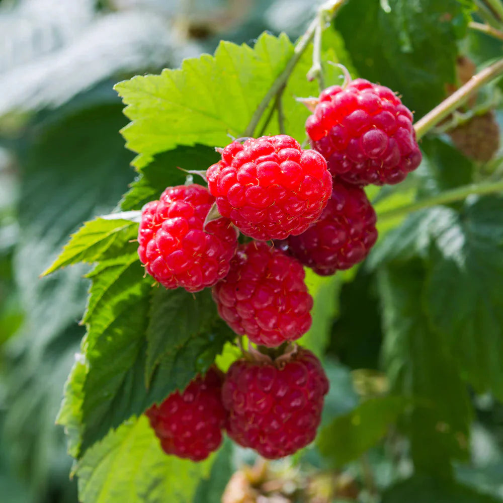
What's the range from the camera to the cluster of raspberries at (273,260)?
0.162 m
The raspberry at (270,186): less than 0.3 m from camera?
yes
